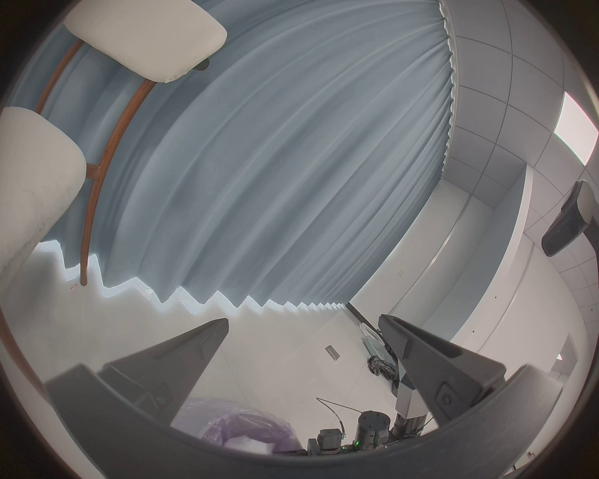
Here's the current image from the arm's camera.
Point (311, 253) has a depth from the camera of 97 cm.
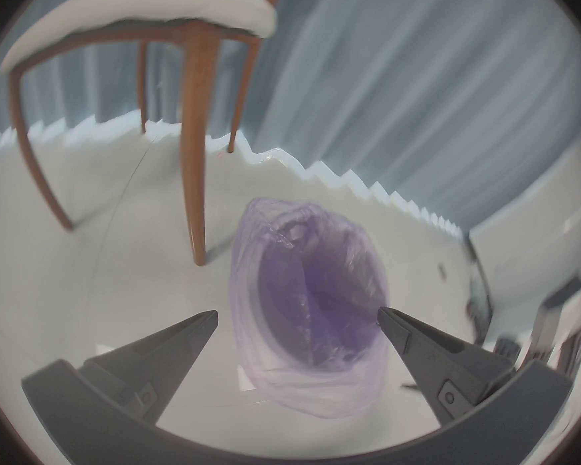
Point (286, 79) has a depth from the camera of 37 cm.
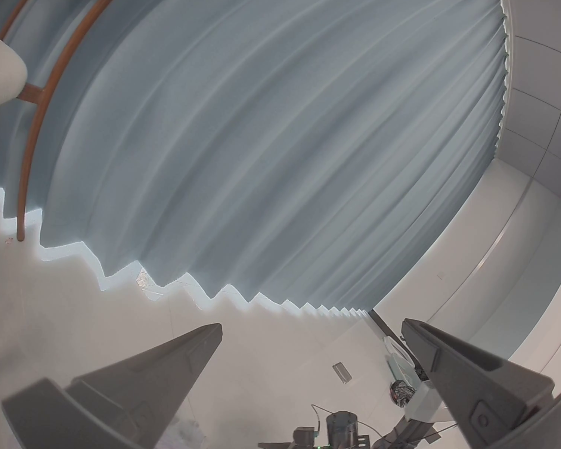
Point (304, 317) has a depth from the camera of 112 cm.
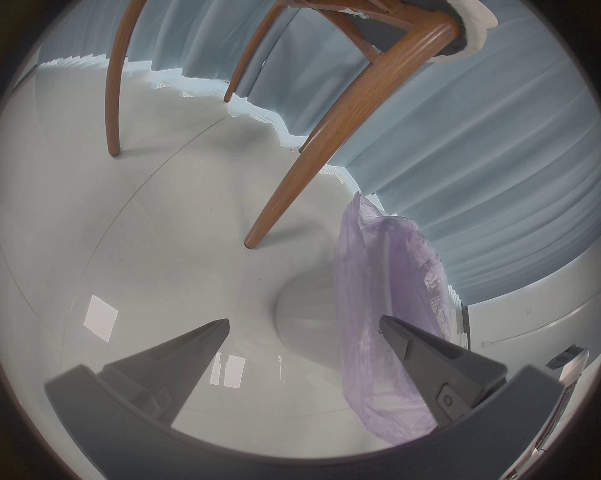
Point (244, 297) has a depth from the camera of 28 cm.
